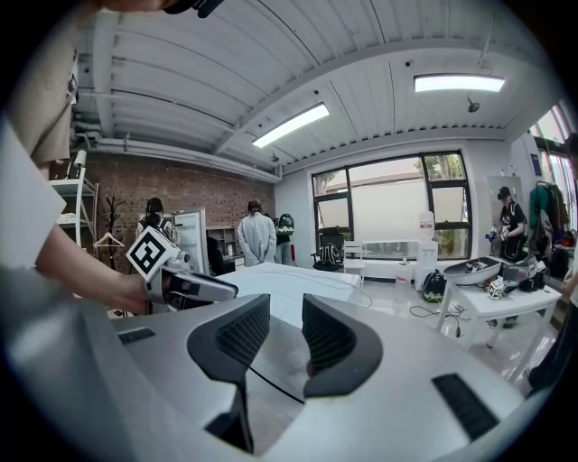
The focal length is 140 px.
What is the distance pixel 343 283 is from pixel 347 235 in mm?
2959

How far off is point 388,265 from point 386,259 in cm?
45.2

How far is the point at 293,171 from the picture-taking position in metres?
3.63

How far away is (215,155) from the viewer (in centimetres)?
234.9

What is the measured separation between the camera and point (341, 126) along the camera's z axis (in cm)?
200.4

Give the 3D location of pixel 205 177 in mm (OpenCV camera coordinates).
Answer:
(-1727, -1059, 2435)

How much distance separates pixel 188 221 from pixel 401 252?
383.5 cm

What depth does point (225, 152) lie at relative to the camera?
263.0cm

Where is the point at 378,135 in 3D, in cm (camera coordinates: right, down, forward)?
(179.3, -187.5, 213.1)

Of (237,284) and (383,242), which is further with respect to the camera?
(383,242)

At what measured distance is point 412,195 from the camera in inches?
86.48

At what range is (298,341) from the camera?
0.700 ft

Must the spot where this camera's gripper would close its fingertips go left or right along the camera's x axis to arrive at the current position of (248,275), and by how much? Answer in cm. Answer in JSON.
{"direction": "left", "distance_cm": 14.6}

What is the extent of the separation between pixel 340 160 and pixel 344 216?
52.34 inches

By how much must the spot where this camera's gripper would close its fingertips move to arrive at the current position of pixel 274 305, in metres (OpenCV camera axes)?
(-0.028, 0.120, 0.175)

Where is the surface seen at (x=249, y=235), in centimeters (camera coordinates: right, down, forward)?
(-46.1, 8.3, 153.2)

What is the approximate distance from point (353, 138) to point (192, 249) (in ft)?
11.10

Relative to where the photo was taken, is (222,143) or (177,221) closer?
(177,221)

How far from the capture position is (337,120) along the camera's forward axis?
6.049 ft

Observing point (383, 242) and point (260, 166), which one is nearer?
point (383, 242)

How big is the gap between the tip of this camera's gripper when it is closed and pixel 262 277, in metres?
0.38

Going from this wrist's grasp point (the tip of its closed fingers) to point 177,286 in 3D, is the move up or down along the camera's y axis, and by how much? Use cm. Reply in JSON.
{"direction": "down", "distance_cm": 3.5}

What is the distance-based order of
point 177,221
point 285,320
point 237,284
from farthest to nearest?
1. point 177,221
2. point 237,284
3. point 285,320

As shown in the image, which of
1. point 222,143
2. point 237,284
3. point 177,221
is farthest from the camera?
point 222,143

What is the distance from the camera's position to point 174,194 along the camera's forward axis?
197.1 cm

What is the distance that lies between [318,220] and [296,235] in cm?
70.5

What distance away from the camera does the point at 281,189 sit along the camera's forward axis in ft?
12.87
